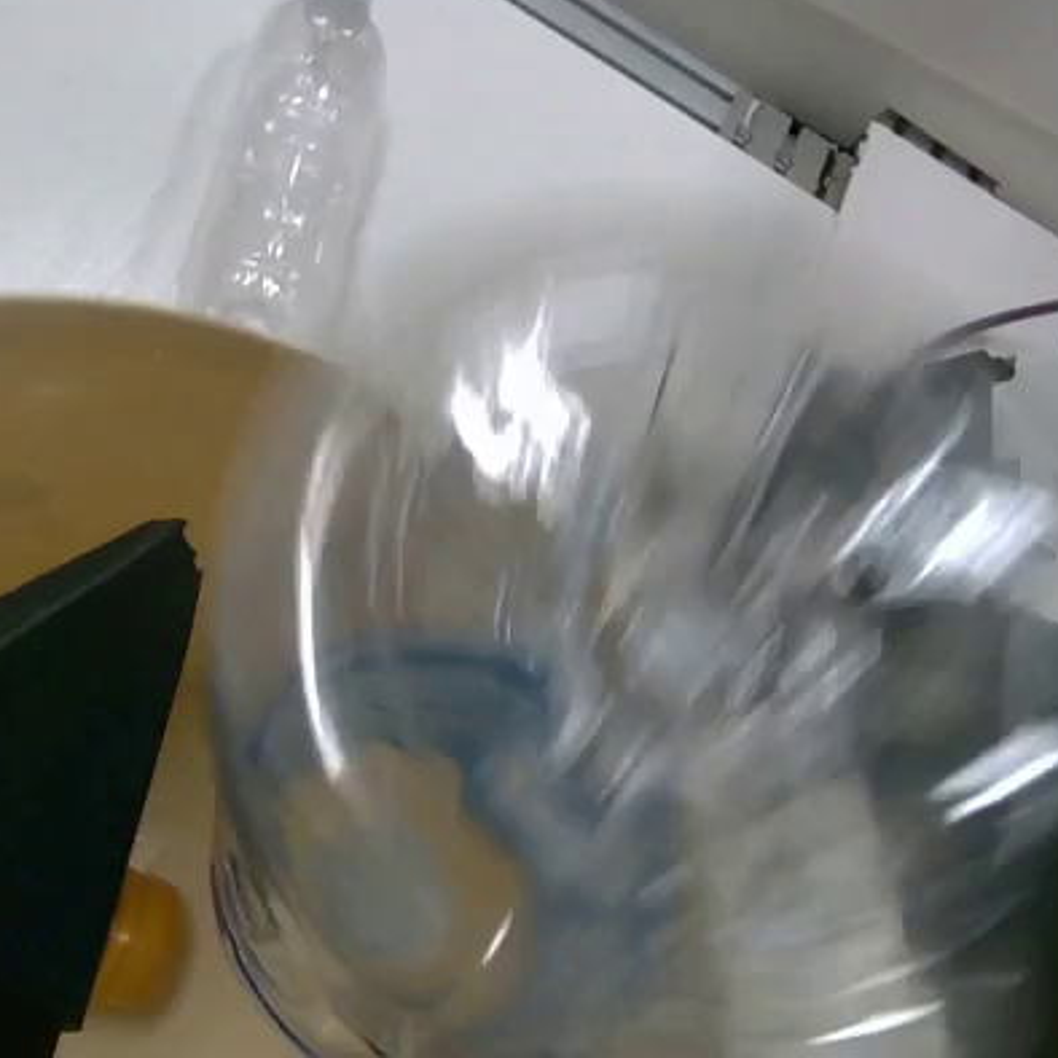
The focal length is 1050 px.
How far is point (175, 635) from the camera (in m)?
0.144
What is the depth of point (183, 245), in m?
0.466
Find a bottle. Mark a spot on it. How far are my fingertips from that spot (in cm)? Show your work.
Where the fingertips would meet: pixel (503, 543), depth ≈ 14.9 cm
Bottle: pixel (277, 226), depth ≈ 48.3 cm
Ahead = object depth - fingertip depth = 48.3 - 14.9 = 33.4 cm
Right of the fingertips ≈ -11.7 cm
Down from the fingertips ≈ -10.9 cm
Distance = √(ahead² + right² + down²) = √(33.4² + (-11.7)² + (-10.9)²) = 37.0 cm
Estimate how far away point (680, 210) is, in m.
0.581
